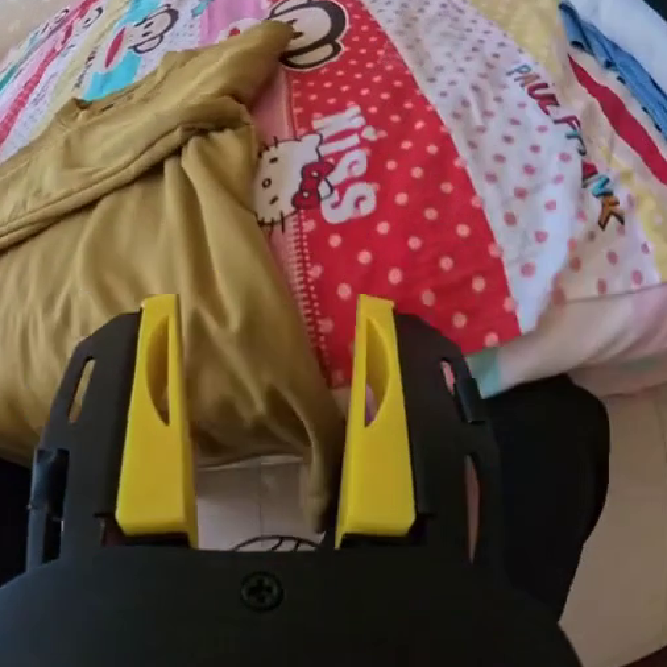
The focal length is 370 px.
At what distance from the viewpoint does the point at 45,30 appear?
82.1 centimetres

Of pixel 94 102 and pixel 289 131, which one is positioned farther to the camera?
pixel 94 102

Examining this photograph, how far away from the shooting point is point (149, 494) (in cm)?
6.0

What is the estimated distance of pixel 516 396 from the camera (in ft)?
0.65

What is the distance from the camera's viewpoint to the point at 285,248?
0.22 meters

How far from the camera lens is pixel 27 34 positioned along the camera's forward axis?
2.983 ft

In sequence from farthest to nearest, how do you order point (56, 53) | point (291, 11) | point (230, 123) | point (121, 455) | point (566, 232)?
point (56, 53), point (291, 11), point (230, 123), point (566, 232), point (121, 455)

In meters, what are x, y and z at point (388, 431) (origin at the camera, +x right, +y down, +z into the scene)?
(0.012, 0.021, 0.080)

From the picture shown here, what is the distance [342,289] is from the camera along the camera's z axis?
0.670ft

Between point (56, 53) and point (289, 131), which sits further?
point (56, 53)

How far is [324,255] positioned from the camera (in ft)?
0.69

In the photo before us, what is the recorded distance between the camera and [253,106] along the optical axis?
286mm

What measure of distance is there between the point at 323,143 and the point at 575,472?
0.26 meters

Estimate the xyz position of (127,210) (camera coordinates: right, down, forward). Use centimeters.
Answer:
(-16.6, -10.0, 25.8)

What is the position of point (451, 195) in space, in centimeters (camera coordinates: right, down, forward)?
(7.2, -7.9, 20.6)

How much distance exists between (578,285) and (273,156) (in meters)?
0.22

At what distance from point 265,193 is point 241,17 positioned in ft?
1.24

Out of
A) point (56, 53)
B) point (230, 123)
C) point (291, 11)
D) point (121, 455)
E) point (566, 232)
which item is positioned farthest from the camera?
point (56, 53)

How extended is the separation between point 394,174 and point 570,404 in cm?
17.1

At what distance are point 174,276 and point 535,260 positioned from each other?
212mm

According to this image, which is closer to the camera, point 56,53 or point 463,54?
point 463,54

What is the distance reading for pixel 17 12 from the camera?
796 mm

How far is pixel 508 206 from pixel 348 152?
0.361 feet
